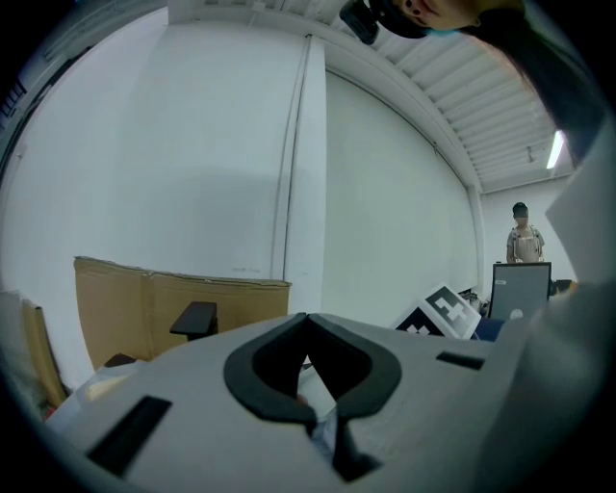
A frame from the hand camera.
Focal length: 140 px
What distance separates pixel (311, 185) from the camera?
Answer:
14.6 in
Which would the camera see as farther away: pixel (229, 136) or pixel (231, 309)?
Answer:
Pixel (229, 136)
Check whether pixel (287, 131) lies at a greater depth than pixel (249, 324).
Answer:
Yes
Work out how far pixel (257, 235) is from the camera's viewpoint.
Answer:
13.4 in
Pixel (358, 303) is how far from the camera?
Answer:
25.7 in
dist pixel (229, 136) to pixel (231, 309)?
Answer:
17.8 in
